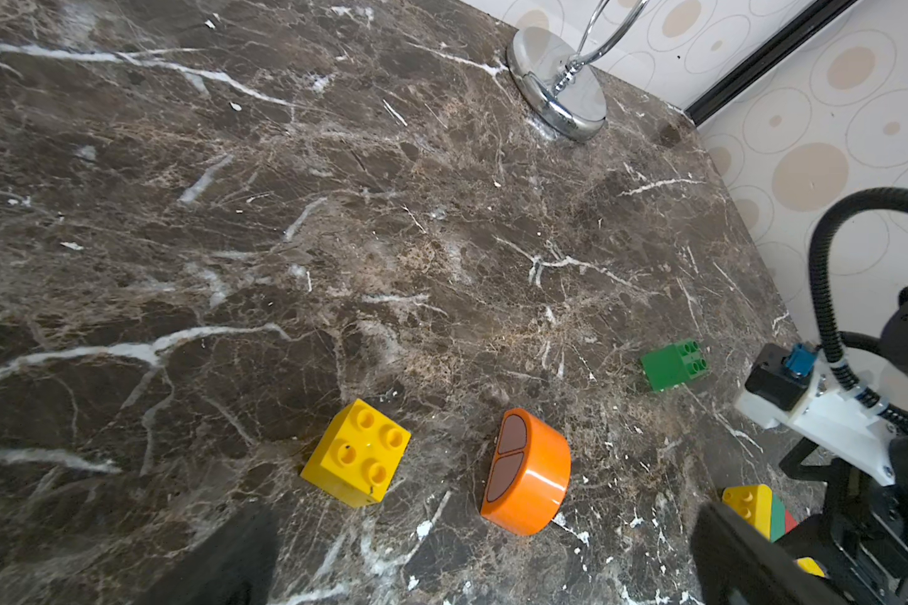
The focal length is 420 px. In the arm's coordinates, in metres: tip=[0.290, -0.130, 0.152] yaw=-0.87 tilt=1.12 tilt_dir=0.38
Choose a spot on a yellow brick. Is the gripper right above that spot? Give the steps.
Yellow brick: pixel (350, 467)
Spot straight below the gripper: (316, 549)
Error right in the picture ≈ -0.001 m
Error up in the picture ≈ 0.027 m
Picture right, in the arm's axes = (cos(yaw), sin(yaw)) = (cos(-0.87), sin(-0.87)) = (0.645, -0.764)
Picture up, in the arm's axes = (-sin(yaw), cos(yaw)) = (0.764, 0.645)
Move = error right × picture right + error up × picture up = -0.001 × (0.645, -0.764) + 0.027 × (0.764, 0.645) = (0.020, 0.018) m
New position = tip + move = (0.290, -0.130) + (0.020, 0.018) = (0.310, -0.112) m
Distance to move = √(0.020² + 0.018²) = 0.027 m
Lined up (within 0.02 m)? 0.027 ≥ 0.02, so no
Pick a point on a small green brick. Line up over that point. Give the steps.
Small green brick: pixel (673, 365)
Spot straight below the gripper: (316, 549)
Error right in the picture ≈ 0.272 m
Error up in the picture ≈ 0.133 m
Picture right, in the arm's axes = (cos(yaw), sin(yaw)) = (cos(-0.87), sin(-0.87)) = (0.645, -0.764)
Picture up, in the arm's axes = (-sin(yaw), cos(yaw)) = (0.764, 0.645)
Move = error right × picture right + error up × picture up = 0.272 × (0.645, -0.764) + 0.133 × (0.764, 0.645) = (0.277, -0.122) m
New position = tip + move = (0.290, -0.130) + (0.277, -0.122) = (0.567, -0.252) m
Distance to move = √(0.277² + (-0.122)²) = 0.303 m
Lined up to begin with (within 0.02 m)? 0.303 ≥ 0.02, so no
